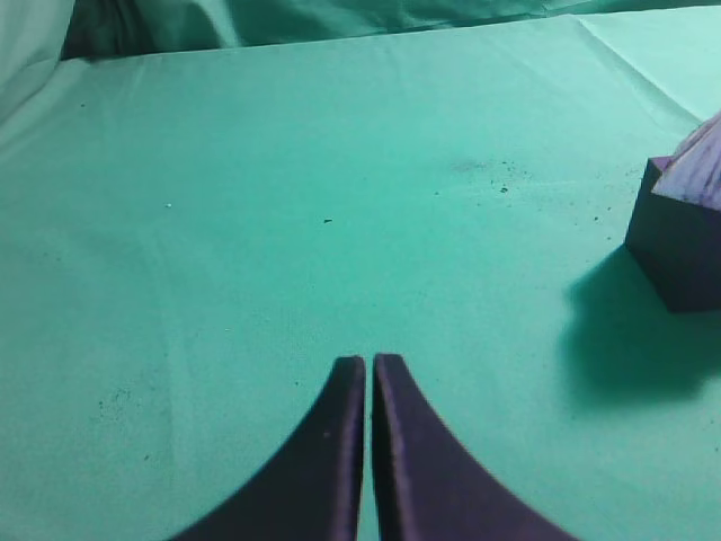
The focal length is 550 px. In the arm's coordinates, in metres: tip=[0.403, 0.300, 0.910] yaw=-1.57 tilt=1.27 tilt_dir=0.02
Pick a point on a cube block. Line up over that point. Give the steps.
Cube block: pixel (678, 249)
Where the gripper would land: below the image
Gap right in the image ≈ 0.161 m
Gap up in the image ≈ 0.160 m
Image right, in the arm's axes = (cos(yaw), sin(yaw)) = (cos(-1.57), sin(-1.57)) = (0.001, -1.000)
Image up, in the arm's axes = (-sin(yaw), cos(yaw)) = (1.000, 0.001)
Move = gap right · image right + gap up · image up = 0.161 · (0.001, -1.000) + 0.160 · (1.000, 0.001) = (0.160, -0.161) m
New position = tip + move = (0.403, 0.300) + (0.160, -0.161) = (0.563, 0.139) m
Length of the move = √(0.160² + (-0.161)²) = 0.227 m
Already lined up (within 0.02 m)? 0.227 ≥ 0.02, so no
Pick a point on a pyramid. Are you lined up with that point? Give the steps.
Pyramid: pixel (701, 169)
Where the gripper would land: below the image
Gap right in the image ≈ 0.161 m
Gap up in the image ≈ 0.165 m
Image right, in the arm's axes = (cos(yaw), sin(yaw)) = (cos(-1.57), sin(-1.57)) = (0.001, -1.000)
Image up, in the arm's axes = (-sin(yaw), cos(yaw)) = (1.000, 0.001)
Move = gap right · image right + gap up · image up = 0.161 · (0.001, -1.000) + 0.165 · (1.000, 0.001) = (0.165, -0.161) m
New position = tip + move = (0.403, 0.300) + (0.165, -0.161) = (0.568, 0.139) m
Length of the move = √(0.165² + (-0.161)²) = 0.231 m
Lined up (within 0.02 m)? 0.231 ≥ 0.02, so no
